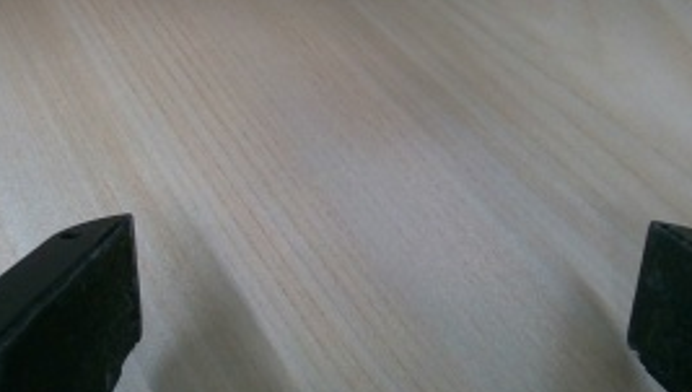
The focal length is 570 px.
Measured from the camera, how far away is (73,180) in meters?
0.119

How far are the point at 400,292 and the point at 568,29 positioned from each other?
0.250 ft

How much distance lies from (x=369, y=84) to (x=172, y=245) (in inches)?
2.21

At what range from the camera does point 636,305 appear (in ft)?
0.293

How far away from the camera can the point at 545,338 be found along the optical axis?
107 mm

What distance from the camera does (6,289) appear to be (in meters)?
0.063

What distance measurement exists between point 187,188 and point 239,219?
0.014 m

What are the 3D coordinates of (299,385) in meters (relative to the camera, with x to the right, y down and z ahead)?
(-0.009, 0.035, 0.103)

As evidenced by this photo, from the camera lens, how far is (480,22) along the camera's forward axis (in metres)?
0.136

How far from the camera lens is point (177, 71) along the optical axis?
0.429 feet

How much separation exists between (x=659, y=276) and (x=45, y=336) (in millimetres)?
83

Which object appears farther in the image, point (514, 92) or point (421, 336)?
point (514, 92)

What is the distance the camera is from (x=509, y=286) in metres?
0.110

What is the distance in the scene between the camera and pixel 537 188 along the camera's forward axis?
119mm

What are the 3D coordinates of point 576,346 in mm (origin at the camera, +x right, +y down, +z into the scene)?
(43, 28, 106)

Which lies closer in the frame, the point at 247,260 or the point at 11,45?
the point at 247,260

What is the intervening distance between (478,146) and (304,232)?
4.2 cm

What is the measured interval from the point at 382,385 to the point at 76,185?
76mm

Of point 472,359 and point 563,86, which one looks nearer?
point 472,359

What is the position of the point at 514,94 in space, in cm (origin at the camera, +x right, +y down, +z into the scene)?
(3.8, -2.3, 12.8)

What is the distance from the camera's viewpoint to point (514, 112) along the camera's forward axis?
126 millimetres
